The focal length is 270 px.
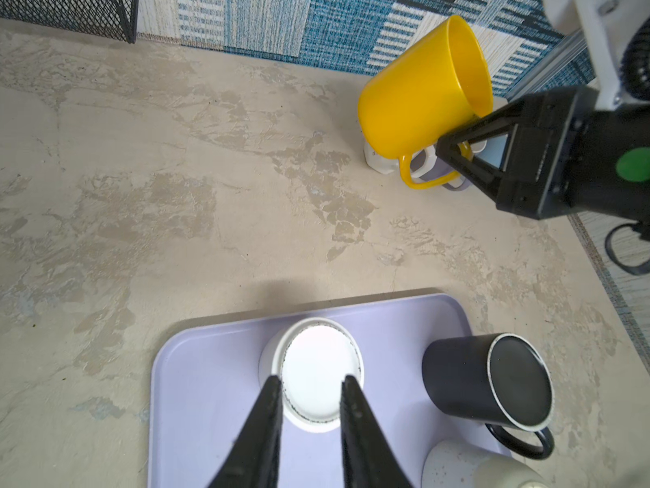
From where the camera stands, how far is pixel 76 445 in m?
0.223

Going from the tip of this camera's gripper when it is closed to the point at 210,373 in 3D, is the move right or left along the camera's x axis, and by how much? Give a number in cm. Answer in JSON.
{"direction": "left", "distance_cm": 11.0}

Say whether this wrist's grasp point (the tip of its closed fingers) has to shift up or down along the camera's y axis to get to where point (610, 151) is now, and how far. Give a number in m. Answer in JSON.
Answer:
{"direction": "up", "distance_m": 0.093}

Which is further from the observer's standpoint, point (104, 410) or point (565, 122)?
point (104, 410)

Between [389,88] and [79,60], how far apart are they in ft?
1.339

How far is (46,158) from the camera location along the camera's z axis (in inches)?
11.35

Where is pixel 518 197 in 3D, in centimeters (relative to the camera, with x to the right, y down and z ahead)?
(11.4, -2.6, 16.6)

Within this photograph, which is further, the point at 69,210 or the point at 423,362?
the point at 423,362

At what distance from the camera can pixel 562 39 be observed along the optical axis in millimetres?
590

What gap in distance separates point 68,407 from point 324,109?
46.5 centimetres

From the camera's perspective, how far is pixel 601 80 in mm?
150

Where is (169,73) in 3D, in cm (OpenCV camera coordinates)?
(-22.6, -23.1, 37.9)

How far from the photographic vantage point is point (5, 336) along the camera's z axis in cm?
23.0

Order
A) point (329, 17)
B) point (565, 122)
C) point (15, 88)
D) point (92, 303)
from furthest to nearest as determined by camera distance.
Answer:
point (329, 17) → point (15, 88) → point (92, 303) → point (565, 122)

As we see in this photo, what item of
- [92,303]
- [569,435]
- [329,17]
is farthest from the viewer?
[329,17]

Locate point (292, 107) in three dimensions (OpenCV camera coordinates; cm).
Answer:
(-5.4, -20.5, 43.3)

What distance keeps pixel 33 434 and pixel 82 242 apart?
15.8 centimetres

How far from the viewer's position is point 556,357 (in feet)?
1.423

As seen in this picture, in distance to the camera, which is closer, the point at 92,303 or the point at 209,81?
the point at 92,303

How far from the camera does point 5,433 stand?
21.2 cm

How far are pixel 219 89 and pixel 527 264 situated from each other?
1.869ft

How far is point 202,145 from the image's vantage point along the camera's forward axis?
1.171 ft

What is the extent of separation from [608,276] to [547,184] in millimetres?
611

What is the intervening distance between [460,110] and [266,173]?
0.247 meters

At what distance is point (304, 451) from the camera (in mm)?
276

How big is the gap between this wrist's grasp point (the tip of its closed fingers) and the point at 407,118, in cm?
21.5

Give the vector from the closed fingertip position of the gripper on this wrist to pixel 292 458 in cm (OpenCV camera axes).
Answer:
(-2.8, 14.6, 17.5)
